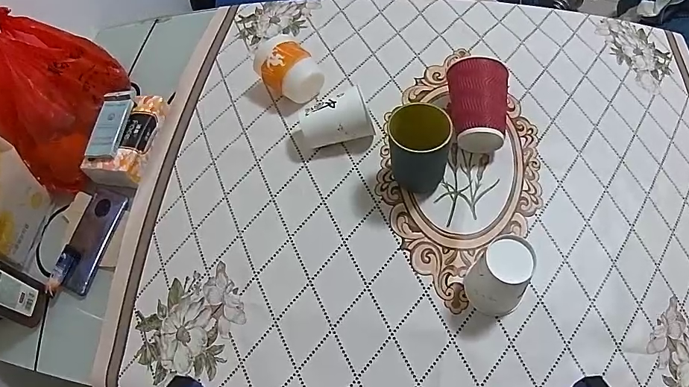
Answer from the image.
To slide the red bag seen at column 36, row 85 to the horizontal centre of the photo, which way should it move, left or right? Right.
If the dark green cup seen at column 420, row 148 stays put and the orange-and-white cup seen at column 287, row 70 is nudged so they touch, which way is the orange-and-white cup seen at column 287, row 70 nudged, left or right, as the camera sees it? Right.
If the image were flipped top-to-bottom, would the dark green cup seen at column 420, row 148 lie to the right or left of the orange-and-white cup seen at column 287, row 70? Right.
